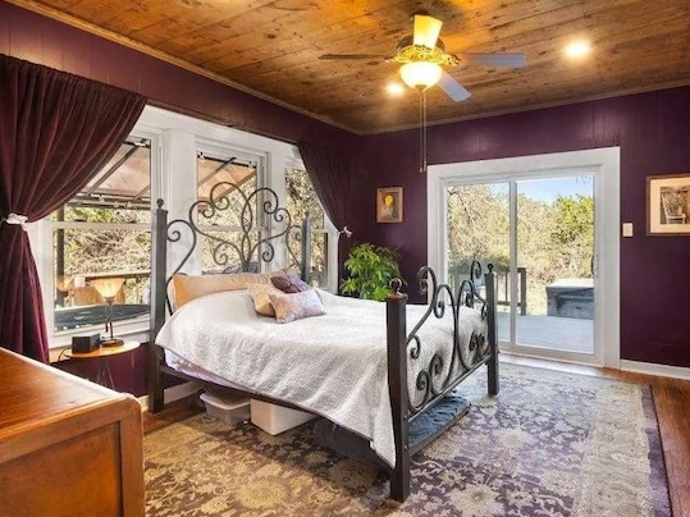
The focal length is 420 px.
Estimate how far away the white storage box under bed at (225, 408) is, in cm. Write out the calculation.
Endpoints: (199, 398), (250, 406)
True size ≈ 34.5 cm
Apparent size = √((250 - 199)² + (406 - 398)²) = 52 px
Distance = focal length · true size / apparent size = 420 · 34.5 / 52 = 278.7 cm
